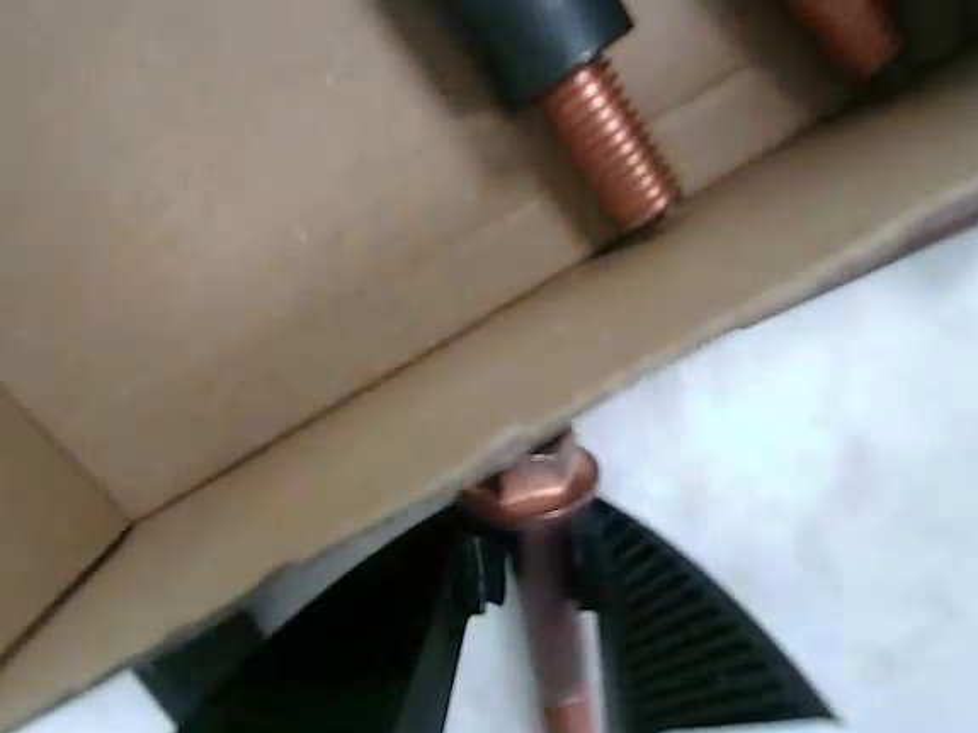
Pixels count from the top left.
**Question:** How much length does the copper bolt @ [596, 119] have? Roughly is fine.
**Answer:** 2 cm

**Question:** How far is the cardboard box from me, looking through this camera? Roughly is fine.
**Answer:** 11 cm

